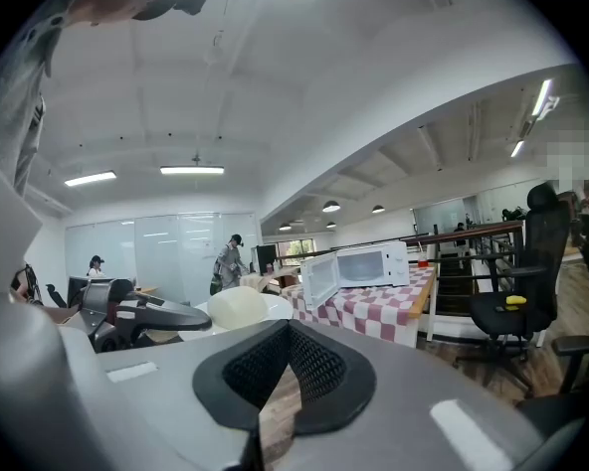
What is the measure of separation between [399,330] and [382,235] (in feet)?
18.631

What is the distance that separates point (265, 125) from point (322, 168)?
1800 millimetres

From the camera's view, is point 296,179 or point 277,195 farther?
point 277,195

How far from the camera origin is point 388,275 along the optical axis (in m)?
0.831

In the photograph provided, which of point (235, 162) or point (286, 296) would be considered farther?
point (235, 162)

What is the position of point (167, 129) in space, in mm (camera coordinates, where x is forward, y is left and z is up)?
(2148, 2552, 2197)

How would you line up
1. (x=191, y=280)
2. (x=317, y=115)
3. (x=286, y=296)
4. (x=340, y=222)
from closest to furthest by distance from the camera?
(x=286, y=296) < (x=317, y=115) < (x=191, y=280) < (x=340, y=222)

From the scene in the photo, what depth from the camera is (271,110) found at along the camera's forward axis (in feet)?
8.215

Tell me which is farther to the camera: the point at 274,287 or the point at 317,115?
the point at 274,287

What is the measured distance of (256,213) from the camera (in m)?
4.288

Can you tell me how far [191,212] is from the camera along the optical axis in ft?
11.097

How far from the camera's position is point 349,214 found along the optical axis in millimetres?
6204

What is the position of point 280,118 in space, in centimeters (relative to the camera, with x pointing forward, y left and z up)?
(274.4, 29.1, 247.7)

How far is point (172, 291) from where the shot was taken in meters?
2.915

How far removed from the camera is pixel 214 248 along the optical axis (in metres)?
3.593

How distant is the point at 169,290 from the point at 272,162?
410.4cm

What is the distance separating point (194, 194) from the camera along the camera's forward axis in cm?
344.2

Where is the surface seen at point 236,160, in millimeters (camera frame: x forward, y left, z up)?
(3679, 1550, 2035)

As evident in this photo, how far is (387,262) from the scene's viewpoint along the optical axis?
84.1cm

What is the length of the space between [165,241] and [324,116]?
4.287 metres

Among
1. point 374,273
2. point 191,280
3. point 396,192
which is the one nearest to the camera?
point 374,273

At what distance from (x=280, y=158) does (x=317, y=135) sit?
4.118 feet

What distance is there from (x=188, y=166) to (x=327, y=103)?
2747mm
